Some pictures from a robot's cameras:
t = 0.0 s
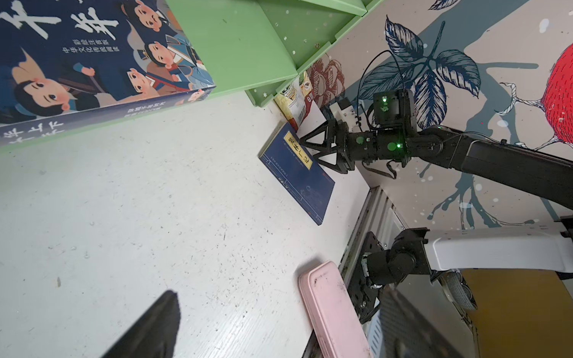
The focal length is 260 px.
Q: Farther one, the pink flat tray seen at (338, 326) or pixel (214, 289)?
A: pink flat tray seen at (338, 326)
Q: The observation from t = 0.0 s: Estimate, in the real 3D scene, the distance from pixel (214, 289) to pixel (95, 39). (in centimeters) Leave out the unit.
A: 29.4
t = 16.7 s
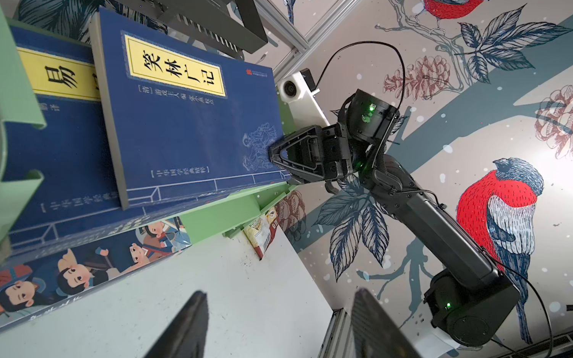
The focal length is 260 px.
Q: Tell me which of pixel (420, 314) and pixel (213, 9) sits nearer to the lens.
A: pixel (213, 9)
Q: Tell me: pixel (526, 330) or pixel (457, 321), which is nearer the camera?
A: pixel (457, 321)
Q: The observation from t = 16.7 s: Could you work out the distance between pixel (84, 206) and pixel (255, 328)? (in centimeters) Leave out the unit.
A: 53.2
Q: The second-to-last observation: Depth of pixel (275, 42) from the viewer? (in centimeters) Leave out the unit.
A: 46.0
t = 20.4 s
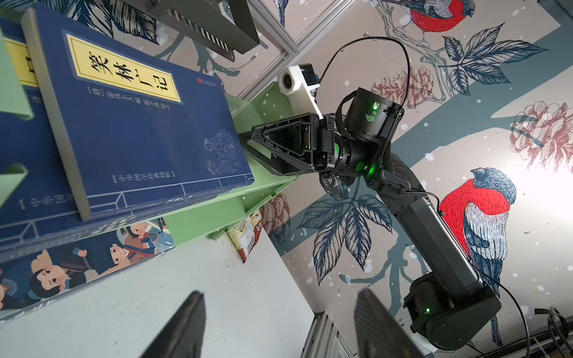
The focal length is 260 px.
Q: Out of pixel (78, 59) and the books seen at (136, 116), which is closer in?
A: pixel (78, 59)
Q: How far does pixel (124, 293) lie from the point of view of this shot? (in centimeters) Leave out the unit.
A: 43.5
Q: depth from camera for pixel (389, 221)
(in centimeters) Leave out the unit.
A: 80.1
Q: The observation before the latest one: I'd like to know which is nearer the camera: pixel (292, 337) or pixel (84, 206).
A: pixel (84, 206)
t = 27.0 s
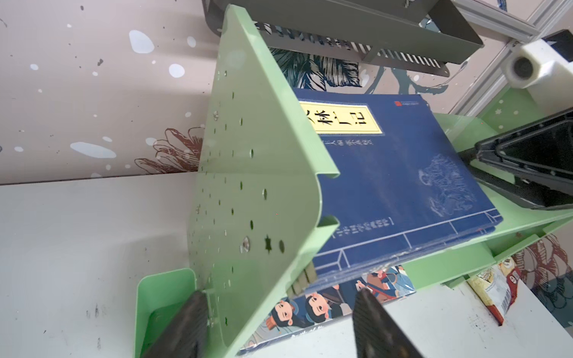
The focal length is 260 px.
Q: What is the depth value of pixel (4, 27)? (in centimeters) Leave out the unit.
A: 27.9
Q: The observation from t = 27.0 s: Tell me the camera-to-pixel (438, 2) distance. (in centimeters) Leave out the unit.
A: 41.9
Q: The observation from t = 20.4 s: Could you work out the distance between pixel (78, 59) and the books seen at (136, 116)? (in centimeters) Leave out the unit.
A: 4.8
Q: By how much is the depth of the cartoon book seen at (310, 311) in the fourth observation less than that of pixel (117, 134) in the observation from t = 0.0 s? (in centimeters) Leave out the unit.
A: 4.4
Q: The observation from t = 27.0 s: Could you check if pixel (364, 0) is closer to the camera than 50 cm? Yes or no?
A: yes
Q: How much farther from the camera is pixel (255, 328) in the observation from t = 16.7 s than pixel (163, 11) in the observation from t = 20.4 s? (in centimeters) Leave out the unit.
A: 30.3
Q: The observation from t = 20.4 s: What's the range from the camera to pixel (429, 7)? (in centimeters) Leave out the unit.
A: 68.8
